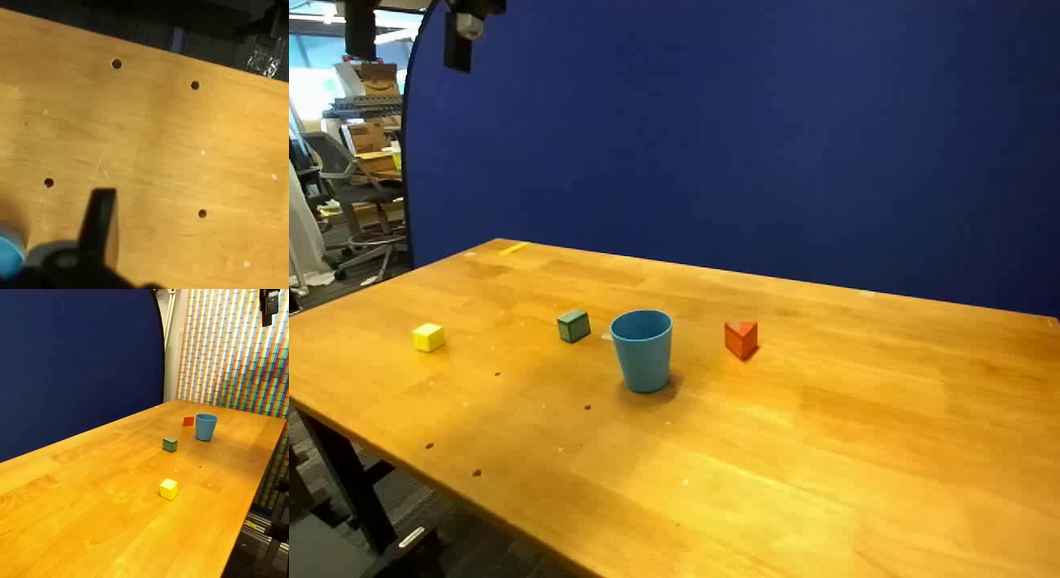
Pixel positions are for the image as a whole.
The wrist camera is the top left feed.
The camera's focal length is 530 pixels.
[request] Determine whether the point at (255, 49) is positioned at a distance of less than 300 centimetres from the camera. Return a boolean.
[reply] True
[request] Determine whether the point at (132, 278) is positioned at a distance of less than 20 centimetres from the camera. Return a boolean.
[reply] False
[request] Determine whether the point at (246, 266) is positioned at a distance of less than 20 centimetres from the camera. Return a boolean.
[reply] False
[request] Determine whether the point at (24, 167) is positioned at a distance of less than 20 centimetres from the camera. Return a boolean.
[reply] False
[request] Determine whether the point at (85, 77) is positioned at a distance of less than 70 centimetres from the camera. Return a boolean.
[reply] True
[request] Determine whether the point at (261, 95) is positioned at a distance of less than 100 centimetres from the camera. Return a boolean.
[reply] True
